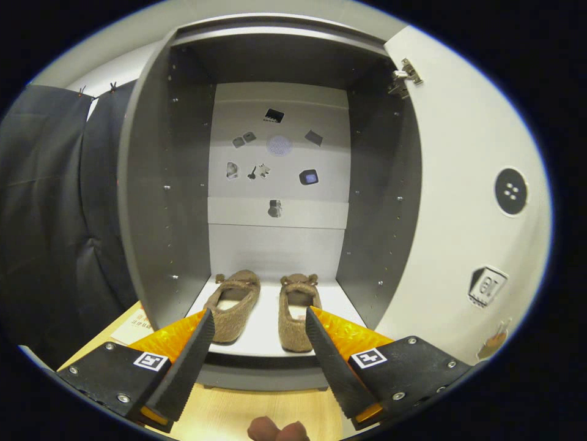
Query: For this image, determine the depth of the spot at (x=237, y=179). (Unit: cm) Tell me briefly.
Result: The depth of the spot at (x=237, y=179) is 44.5 cm.
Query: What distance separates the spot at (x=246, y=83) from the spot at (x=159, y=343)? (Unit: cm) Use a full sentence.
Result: The actual distance between the spot at (x=246, y=83) and the spot at (x=159, y=343) is close to 60.1 cm.
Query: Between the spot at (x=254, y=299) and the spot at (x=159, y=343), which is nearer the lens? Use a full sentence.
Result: Between the spot at (x=159, y=343) and the spot at (x=254, y=299), the one more in the foreground is the spot at (x=159, y=343).
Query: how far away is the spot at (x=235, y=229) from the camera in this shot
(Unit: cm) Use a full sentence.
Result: As far as I can tell, the spot at (x=235, y=229) is 46.3 cm from the camera.
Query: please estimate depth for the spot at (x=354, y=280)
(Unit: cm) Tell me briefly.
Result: The scene depth at the spot at (x=354, y=280) is 41.0 cm.
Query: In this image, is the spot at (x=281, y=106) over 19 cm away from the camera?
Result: Yes.
